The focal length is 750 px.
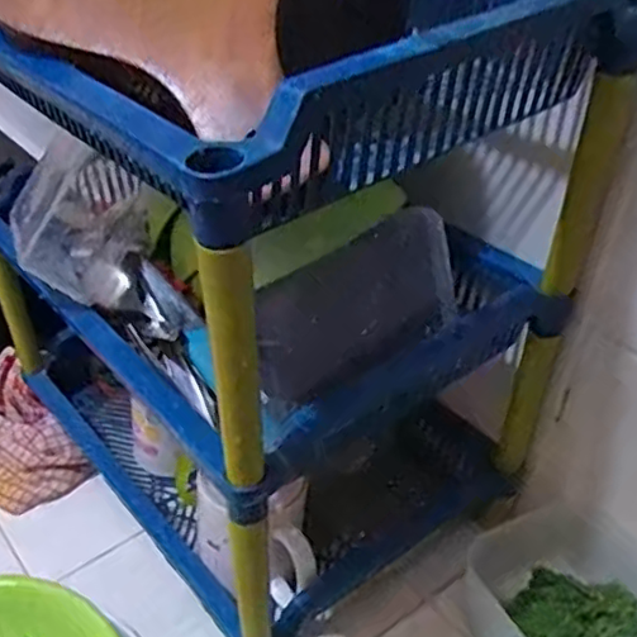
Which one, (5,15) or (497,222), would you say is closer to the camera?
(5,15)

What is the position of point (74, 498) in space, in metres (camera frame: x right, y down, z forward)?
(-0.226, 0.166, 0.665)

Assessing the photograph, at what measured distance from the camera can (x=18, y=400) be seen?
0.710 meters

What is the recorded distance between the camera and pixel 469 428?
0.605m

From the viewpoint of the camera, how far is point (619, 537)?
0.575m

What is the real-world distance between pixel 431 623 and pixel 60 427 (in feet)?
1.192

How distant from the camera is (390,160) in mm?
358

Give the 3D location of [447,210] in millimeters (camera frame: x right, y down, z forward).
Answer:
(90, -75, 552)

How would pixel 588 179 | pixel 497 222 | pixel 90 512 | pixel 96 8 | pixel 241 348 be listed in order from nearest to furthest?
pixel 241 348
pixel 96 8
pixel 588 179
pixel 497 222
pixel 90 512

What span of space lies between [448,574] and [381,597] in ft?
0.189

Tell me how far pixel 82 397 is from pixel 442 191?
40.7cm

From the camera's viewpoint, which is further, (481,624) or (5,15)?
(481,624)

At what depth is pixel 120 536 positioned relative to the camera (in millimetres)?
626

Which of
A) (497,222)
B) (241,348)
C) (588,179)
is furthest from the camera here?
(497,222)

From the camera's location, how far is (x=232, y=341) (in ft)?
1.055

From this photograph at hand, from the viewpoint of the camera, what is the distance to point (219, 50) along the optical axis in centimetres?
34.9

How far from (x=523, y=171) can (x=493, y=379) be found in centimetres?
16.1

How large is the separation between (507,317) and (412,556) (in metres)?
0.238

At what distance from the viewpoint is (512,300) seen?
479 millimetres

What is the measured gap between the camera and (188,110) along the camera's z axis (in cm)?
33.8

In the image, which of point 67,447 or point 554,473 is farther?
point 67,447

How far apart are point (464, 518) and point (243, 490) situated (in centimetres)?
30.3

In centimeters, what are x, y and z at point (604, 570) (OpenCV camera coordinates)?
(21.9, 19.5, 58.1)
